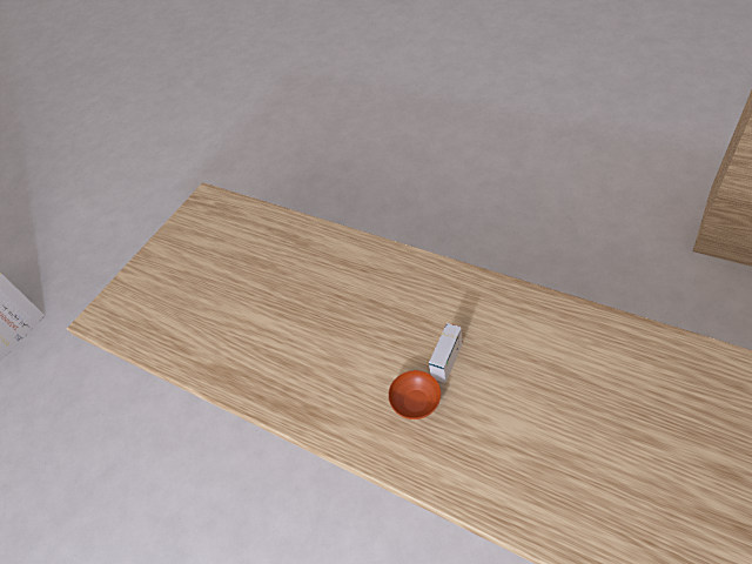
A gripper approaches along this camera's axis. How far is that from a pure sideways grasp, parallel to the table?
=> 52°.
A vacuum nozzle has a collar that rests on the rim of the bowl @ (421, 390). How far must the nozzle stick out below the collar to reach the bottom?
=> 29 millimetres.
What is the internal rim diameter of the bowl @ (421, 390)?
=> 94 millimetres.
